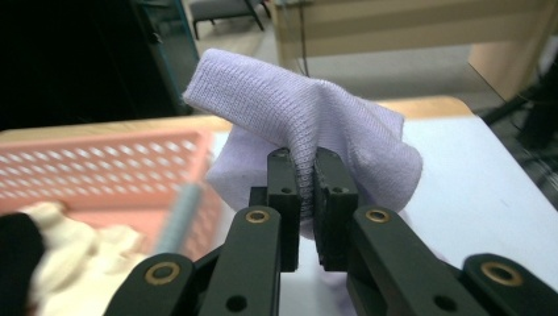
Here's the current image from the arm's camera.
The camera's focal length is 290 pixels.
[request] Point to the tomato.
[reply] not visible
[request] Compute the depth difference, the lilac knitted cloth seen at 316,125 minus point 354,233.
[reply] ~3.4 cm
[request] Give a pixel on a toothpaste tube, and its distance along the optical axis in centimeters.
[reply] toothpaste tube not found
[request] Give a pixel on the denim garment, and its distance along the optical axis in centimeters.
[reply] denim garment not visible
